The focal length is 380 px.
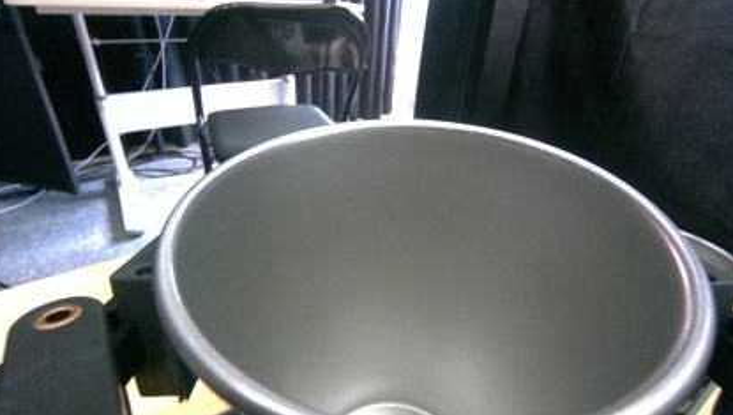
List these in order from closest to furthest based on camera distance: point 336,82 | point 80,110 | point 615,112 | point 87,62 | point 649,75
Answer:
point 649,75 < point 615,112 < point 87,62 < point 80,110 < point 336,82

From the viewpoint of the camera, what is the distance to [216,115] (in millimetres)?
1163

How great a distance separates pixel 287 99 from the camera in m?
1.766

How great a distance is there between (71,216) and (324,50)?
1.206 meters

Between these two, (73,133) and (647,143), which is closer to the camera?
(647,143)

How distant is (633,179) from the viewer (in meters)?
1.107

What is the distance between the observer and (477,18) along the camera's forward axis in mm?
1251

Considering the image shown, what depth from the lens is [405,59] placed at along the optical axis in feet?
7.485

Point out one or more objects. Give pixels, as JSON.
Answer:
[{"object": "metal cup", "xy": [431, 278]}]

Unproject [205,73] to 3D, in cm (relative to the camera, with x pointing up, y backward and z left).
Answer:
(61.1, -173.1, 73.2)

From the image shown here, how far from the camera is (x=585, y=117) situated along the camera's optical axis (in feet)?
3.860

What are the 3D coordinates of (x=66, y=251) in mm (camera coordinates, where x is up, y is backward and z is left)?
(-147, -1256, 998)

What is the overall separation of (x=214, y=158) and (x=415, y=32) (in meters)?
1.610

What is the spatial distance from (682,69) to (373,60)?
152.3cm

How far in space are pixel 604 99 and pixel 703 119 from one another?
24.1 cm

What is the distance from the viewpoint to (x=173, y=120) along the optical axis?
62.53 inches

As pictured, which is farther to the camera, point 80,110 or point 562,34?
point 80,110

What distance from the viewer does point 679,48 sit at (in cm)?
94.5
